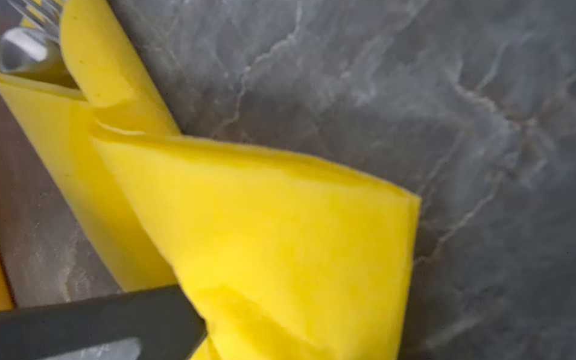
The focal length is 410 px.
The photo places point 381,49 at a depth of 2.9 inches.
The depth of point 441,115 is 2.7 inches.
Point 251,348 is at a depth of 4.1 inches.
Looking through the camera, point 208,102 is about 4.5 inches away.
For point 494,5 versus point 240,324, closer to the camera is point 494,5.
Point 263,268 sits 3.7 inches from the camera.
